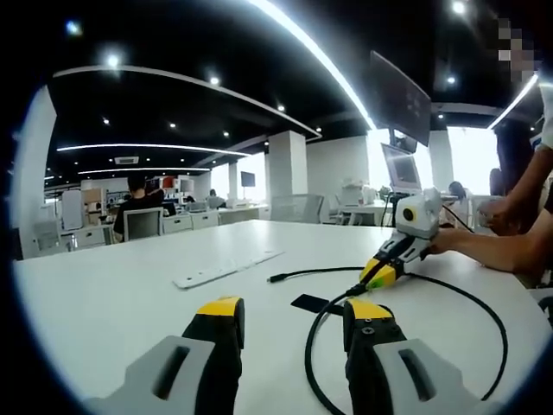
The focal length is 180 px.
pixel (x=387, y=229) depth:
66 centimetres.
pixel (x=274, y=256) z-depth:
44 centimetres.
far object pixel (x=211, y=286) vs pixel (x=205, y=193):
Pixel (x=205, y=193).
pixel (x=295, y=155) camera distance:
421 centimetres.
